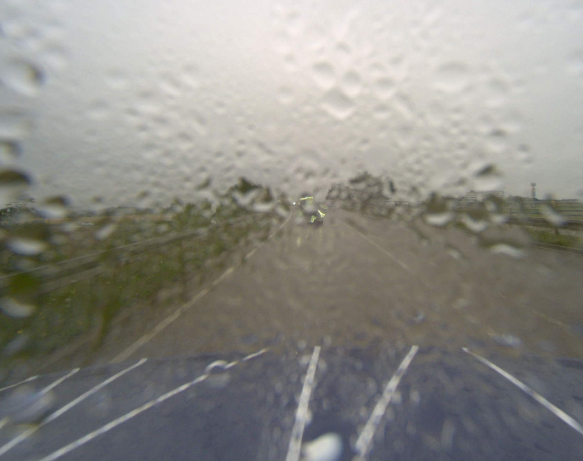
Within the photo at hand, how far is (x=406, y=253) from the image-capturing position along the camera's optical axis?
8.34 m

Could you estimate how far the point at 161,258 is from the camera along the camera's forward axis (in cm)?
584

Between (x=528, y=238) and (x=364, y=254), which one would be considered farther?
(x=528, y=238)

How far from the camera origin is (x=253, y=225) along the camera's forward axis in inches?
593

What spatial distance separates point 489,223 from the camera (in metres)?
12.5

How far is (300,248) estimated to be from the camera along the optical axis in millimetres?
10029

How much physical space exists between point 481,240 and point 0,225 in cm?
1441

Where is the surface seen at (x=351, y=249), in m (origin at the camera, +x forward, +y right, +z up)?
(9.32, 1.99, -0.59)

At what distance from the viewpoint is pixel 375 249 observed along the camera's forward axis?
29.3 ft

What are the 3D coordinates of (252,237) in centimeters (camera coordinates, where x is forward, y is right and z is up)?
(1177, -148, -26)

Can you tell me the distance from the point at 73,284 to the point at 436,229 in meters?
14.7

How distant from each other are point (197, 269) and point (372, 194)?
146 feet

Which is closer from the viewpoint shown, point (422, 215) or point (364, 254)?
point (364, 254)

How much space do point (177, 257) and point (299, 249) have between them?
4.10 m

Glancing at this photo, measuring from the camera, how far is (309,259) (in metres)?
8.08

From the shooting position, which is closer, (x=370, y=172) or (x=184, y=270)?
(x=184, y=270)

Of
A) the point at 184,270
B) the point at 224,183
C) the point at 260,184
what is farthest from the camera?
the point at 260,184

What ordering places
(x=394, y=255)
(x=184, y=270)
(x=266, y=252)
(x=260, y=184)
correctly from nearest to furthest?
(x=184, y=270) < (x=394, y=255) < (x=266, y=252) < (x=260, y=184)

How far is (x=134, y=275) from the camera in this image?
556cm

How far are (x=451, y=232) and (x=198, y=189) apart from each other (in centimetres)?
1174

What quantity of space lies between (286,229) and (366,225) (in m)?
4.66

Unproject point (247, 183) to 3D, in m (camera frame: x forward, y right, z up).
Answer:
(36.33, -5.30, 5.91)

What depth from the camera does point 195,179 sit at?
328 inches
